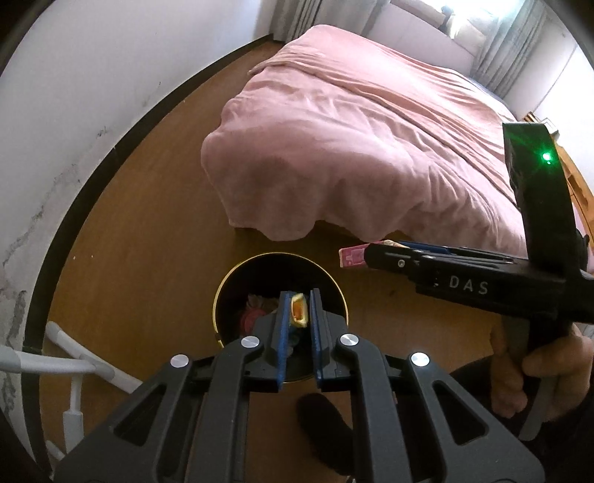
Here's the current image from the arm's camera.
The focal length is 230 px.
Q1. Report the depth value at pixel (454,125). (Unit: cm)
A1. 71.7 cm.

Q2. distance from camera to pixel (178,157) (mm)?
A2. 770 mm.

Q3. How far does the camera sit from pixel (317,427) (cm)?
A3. 43.9 cm.

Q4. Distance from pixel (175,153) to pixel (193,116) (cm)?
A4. 27.9 cm.

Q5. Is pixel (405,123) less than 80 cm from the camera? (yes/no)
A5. Yes.

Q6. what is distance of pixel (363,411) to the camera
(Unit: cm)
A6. 4.5 cm.

